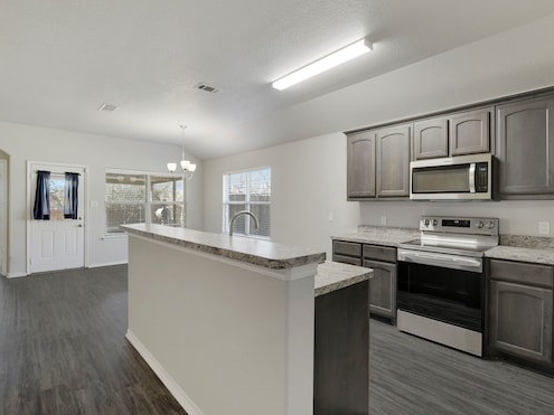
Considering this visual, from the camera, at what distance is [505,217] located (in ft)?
9.60

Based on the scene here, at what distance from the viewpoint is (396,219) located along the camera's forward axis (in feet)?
12.7

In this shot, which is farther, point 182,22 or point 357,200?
point 357,200

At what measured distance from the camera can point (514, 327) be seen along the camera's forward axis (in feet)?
7.91

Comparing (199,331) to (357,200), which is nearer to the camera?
(199,331)

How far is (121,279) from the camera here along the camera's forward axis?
18.2 feet

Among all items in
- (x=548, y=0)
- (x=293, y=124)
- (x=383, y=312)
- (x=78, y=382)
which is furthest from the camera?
(x=293, y=124)

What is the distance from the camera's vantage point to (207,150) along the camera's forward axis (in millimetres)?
7276

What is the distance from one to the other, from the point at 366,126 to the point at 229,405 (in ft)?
10.9

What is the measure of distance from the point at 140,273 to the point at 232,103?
8.60ft

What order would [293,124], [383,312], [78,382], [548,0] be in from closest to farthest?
[548,0]
[78,382]
[383,312]
[293,124]

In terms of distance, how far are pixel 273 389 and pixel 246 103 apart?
3.73m

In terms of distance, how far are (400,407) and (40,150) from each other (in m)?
7.05

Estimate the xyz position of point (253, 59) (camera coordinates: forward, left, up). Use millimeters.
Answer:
(2937, 228, 1481)

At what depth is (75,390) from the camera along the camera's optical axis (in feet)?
7.59

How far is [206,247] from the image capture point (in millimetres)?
1676

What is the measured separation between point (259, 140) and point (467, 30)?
3968 millimetres

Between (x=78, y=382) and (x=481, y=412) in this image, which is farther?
(x=78, y=382)

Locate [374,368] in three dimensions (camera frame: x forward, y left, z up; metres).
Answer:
(2.49, -0.82, -1.34)

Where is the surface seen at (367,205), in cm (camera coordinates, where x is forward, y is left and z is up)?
(418, -130, 4)

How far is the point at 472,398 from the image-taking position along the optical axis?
2.07 metres

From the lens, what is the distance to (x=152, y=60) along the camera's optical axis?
304 centimetres

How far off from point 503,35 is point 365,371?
110 inches
